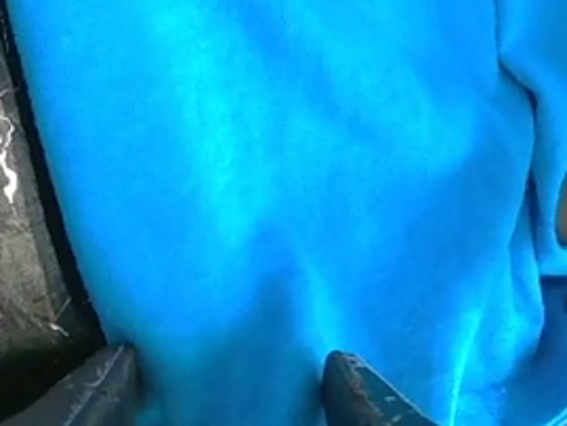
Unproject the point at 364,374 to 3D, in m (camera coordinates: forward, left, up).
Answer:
(0.133, -0.013, -0.026)

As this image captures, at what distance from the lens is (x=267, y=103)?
0.157 metres

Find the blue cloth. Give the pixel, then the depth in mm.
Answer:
(253, 179), 154 mm

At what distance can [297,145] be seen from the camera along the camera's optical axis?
0.161m

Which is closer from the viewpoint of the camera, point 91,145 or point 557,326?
point 91,145

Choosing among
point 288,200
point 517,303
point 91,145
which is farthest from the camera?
point 517,303

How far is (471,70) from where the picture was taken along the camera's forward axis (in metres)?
0.197

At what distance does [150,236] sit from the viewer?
140mm

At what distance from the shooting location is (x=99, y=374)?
0.125m

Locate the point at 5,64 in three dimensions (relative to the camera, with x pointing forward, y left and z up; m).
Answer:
(0.134, 0.046, 0.024)

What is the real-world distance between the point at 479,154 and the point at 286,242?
5.7cm

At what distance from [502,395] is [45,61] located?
0.136 metres

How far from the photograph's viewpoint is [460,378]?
19.1cm

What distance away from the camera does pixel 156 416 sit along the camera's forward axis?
0.466 feet

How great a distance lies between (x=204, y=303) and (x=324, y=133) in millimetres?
43

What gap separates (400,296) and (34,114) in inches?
3.22

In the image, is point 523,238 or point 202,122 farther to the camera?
point 523,238

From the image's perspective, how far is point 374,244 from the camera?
6.68 inches
